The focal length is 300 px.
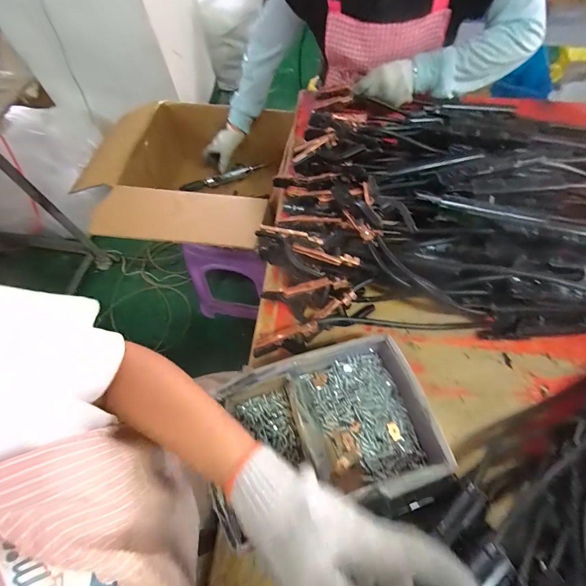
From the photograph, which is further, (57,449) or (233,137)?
(233,137)

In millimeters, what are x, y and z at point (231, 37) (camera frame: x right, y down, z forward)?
(-370, -1546, 1844)

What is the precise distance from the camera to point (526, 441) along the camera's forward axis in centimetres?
39.4

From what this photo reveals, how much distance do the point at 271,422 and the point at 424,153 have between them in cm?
53.2

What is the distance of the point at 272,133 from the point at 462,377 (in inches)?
34.79

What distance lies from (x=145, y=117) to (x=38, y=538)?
3.424ft

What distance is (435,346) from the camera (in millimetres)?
455

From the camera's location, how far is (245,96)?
825 mm

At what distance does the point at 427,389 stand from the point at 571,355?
0.227 m

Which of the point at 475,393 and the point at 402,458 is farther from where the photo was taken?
the point at 475,393

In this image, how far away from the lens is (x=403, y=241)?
1.468 feet

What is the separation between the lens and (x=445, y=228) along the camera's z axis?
0.451 m

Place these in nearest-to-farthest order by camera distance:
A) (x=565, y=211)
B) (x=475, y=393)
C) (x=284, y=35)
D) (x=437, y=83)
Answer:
(x=475, y=393) → (x=565, y=211) → (x=437, y=83) → (x=284, y=35)

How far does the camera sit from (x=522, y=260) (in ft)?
1.334

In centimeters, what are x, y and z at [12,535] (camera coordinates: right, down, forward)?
(-14.7, 12.7, 16.0)

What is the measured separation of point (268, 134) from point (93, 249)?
1.014 metres

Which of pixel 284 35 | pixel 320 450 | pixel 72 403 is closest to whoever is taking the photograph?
pixel 72 403

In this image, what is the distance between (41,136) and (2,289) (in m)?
1.496

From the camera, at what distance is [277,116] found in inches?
36.85

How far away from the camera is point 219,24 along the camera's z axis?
5.672ft

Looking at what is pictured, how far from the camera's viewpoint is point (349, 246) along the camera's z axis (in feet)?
1.441

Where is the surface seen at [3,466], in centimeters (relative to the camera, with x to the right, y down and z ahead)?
(-16.2, 9.7, 17.0)
